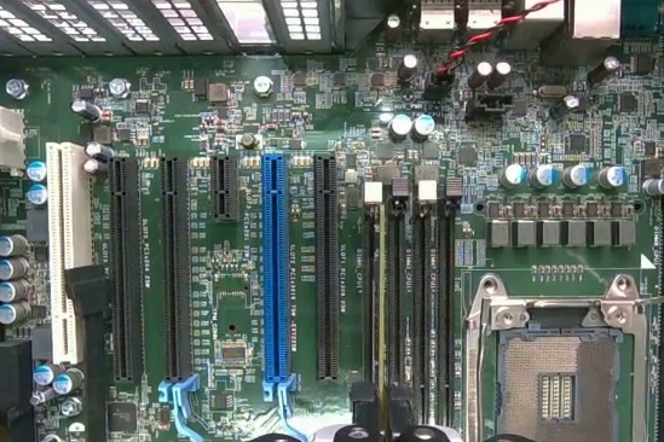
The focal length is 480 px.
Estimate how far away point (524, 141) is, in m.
0.195
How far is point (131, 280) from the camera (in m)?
0.190
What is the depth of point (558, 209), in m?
0.195
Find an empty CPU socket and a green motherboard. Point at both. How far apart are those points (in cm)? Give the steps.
Empty CPU socket: at (560, 379), depth: about 19.7 cm
Green motherboard: at (247, 115), depth: about 19.4 cm
Offset across the image: about 16.9 cm
Depth offset = 19.7 - 19.4 = 0.3 cm
Straight-line distance = sqrt(offset across the image^2 + depth offset^2) = sqrt(16.9^2 + 0.3^2) = 16.9 cm
